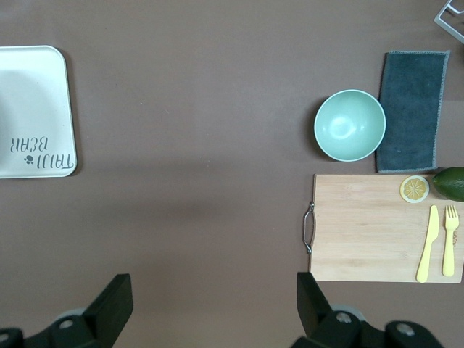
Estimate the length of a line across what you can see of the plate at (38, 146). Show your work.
Actual size ≈ 26.9 cm
Edge pixels: (38, 46), (38, 177)
Size in pixels = 177 − 46 = 131 px
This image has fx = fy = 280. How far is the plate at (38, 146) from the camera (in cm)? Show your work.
Depth = focal length × actual size / size in pixels = 280 × 26.9 / 131 = 57.5 cm
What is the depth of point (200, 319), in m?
0.648
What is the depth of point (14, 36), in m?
0.561
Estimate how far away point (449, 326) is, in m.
0.629
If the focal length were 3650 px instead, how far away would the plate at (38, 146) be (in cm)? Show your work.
Depth = focal length × actual size / size in pixels = 3650 × 26.9 / 131 = 749.5 cm
